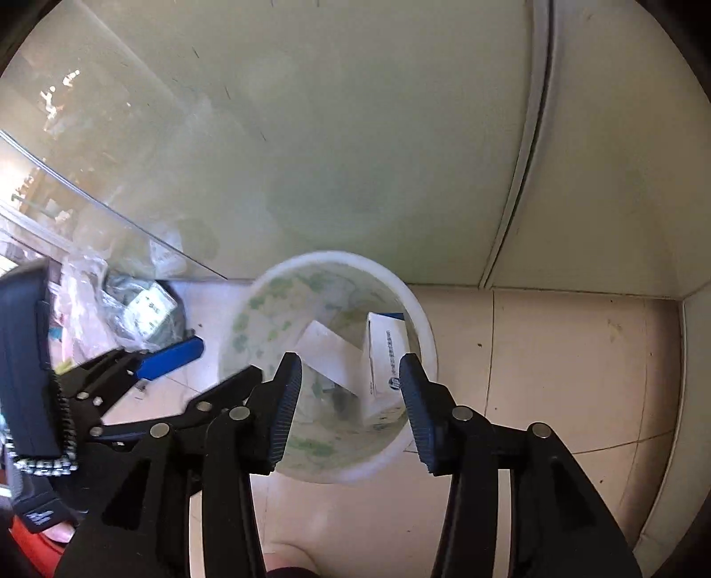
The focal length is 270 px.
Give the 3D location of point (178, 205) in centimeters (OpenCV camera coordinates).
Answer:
(-13.7, -7.2, 18.3)

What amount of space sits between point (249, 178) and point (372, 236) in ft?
0.325

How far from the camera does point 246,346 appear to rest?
0.788ft

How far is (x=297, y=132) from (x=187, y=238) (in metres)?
0.200

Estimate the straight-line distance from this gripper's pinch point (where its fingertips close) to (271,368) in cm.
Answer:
16.7

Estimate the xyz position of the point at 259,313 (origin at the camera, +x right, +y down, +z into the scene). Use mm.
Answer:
(-80, 17, 239)

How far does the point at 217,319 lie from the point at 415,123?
41.9 cm

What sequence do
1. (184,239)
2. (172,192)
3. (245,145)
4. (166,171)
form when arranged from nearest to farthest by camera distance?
(245,145) → (166,171) → (172,192) → (184,239)

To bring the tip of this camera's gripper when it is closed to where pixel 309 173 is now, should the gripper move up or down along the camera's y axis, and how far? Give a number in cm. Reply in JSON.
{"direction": "up", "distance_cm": 10.3}

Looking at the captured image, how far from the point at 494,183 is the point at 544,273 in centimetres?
13.6

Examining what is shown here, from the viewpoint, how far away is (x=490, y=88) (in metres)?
0.067

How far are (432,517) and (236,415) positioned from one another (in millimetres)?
324

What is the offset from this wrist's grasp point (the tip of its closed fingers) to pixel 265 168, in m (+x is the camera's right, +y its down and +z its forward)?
(-0.047, -0.107, 0.008)

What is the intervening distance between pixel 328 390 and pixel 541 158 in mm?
287

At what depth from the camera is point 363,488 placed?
0.279 meters

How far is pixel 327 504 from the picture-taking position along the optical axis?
0.936ft

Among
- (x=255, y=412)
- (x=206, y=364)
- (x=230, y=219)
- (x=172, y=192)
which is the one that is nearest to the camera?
(x=255, y=412)

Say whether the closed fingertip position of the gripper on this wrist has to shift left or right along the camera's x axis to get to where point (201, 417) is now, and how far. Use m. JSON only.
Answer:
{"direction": "left", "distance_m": 0.052}

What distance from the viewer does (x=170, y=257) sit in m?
0.309

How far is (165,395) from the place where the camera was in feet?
1.343

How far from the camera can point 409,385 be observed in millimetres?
98

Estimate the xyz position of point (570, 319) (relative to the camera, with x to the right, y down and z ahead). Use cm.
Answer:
(24.4, 2.8, 22.8)

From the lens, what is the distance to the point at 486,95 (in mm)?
71

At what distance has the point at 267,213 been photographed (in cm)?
18.7

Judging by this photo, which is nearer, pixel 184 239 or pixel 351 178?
pixel 351 178

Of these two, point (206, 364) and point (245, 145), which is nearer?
point (245, 145)

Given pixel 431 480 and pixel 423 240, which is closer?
pixel 423 240
